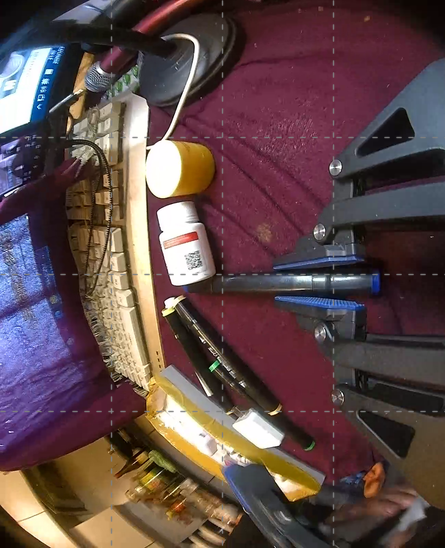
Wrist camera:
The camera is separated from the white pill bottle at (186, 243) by 13.9 cm.
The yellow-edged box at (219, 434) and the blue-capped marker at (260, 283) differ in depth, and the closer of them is the blue-capped marker.
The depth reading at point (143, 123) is 14.6 cm.
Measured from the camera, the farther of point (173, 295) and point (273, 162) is point (173, 295).
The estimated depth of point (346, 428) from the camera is 13.9 cm.
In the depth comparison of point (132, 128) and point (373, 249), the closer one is point (373, 249).
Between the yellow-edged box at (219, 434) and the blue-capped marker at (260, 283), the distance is 20.4 cm.
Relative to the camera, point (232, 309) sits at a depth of 16.8 cm.
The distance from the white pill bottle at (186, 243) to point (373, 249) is 11.6 cm.
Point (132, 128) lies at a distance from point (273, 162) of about 15.4 cm.
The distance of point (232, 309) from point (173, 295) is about 7.2 cm.
